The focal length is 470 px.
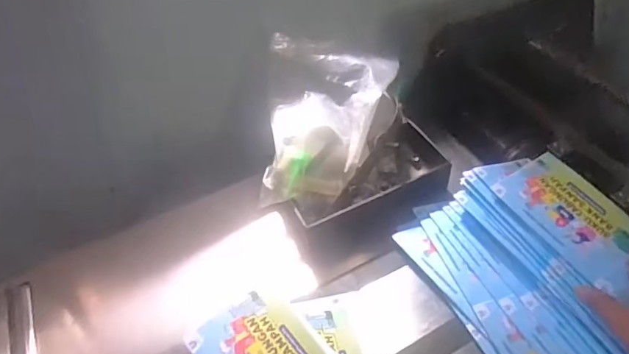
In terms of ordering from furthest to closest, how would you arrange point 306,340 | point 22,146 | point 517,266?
point 22,146 → point 517,266 → point 306,340

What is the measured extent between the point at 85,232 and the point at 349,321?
1.873 feet

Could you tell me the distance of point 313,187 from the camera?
0.619 m

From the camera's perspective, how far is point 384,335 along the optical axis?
0.536 m

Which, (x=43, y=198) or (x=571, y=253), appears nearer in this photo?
(x=571, y=253)

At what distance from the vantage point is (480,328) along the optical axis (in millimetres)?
523

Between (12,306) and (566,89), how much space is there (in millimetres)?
806

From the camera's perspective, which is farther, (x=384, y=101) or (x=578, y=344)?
(x=384, y=101)

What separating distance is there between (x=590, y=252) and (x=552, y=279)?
0.171 feet

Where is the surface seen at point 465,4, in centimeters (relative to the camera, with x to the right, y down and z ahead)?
(29.8, -34.1, 89.6)

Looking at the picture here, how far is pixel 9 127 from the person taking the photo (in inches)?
29.22

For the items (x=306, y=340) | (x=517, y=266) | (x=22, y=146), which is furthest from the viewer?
(x=22, y=146)

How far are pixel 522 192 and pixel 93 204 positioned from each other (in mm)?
727

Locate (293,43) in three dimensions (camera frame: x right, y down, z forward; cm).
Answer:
(-3.1, -19.7, 68.4)

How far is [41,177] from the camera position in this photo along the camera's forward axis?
0.804 m

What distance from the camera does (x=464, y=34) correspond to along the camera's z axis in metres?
0.733

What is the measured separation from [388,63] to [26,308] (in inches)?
22.86

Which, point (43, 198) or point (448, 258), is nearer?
point (448, 258)

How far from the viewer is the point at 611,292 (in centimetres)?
48.9

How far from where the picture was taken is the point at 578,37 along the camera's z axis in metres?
0.815

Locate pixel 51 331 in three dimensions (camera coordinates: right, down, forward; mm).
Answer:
(-323, 189, 597)

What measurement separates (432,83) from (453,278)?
1.135 feet

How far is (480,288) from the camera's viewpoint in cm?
55.1
